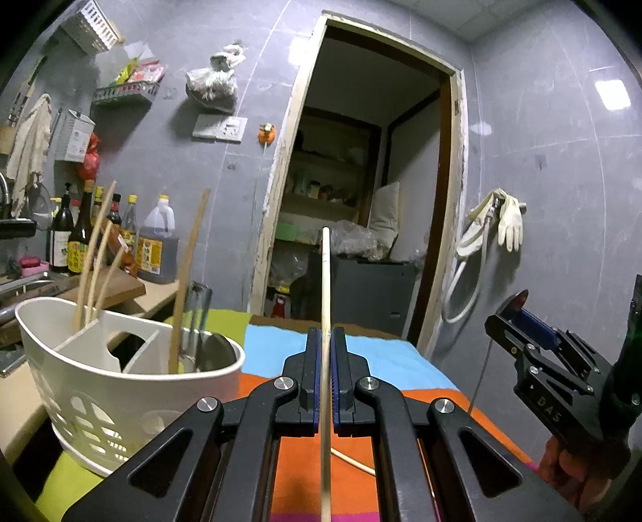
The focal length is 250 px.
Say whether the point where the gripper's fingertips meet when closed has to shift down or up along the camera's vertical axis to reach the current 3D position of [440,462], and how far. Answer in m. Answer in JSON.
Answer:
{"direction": "down", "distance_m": 0.018}

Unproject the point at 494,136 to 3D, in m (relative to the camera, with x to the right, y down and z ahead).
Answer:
(0.760, -0.593, 0.764)

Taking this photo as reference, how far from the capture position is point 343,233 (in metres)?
1.366

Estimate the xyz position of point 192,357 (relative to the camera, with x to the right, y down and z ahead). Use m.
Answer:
(-0.089, 0.060, 0.144)

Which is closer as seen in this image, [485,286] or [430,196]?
[485,286]

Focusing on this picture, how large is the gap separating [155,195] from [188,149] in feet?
0.587

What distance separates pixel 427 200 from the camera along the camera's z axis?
1.310m

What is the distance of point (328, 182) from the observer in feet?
6.735

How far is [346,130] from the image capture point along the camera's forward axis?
6.516 ft

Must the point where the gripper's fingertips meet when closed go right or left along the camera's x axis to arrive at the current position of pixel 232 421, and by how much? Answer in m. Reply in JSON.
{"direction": "left", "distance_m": 0.028}

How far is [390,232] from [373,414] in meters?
1.668

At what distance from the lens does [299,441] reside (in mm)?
202

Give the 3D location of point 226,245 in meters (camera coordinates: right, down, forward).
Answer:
(-0.295, -0.078, 0.713)

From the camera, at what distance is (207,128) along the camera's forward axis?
2.054 ft

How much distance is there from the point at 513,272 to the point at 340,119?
6.265 feet

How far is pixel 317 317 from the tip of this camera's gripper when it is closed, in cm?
125.8

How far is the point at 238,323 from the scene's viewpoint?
17.32 inches

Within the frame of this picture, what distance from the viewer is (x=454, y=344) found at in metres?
0.929

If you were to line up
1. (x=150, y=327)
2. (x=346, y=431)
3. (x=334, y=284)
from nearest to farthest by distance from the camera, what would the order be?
(x=346, y=431), (x=150, y=327), (x=334, y=284)

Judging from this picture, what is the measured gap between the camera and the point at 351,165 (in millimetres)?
2021

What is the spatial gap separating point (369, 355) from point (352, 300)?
807mm

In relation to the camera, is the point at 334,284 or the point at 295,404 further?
the point at 334,284

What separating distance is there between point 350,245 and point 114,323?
4.100ft

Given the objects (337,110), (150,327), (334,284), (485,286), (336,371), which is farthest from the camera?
(337,110)

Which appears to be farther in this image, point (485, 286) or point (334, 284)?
point (334, 284)

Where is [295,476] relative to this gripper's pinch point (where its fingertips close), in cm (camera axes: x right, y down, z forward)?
(-2.3, 14.3, 2.7)

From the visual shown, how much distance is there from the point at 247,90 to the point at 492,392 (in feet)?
4.482
